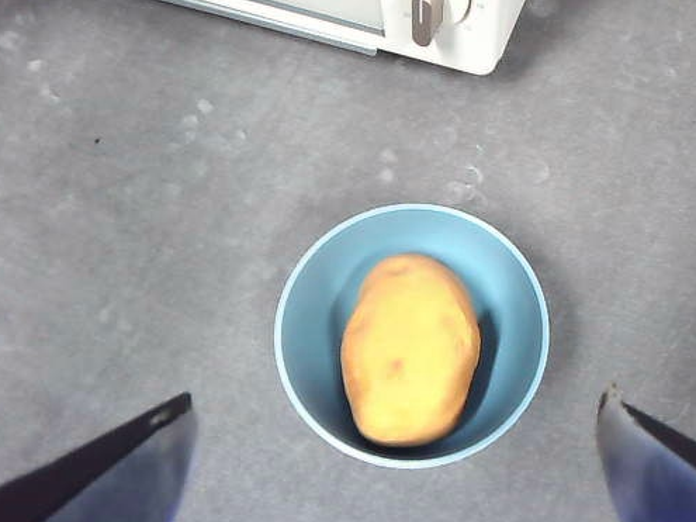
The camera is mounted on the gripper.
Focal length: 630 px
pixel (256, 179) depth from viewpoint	38.2 centimetres
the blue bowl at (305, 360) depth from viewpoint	29.6 centimetres
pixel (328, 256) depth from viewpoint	30.8 centimetres
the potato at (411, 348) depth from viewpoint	27.1 centimetres
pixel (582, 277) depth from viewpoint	33.0 centimetres
